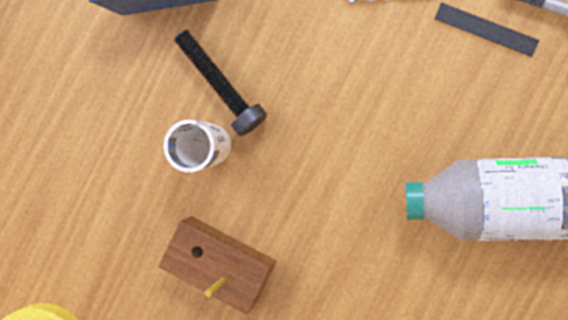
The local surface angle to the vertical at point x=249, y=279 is 90°.
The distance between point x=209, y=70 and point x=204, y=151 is 70 mm.
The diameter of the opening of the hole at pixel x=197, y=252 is 10 mm.
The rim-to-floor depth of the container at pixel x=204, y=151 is 54 mm.
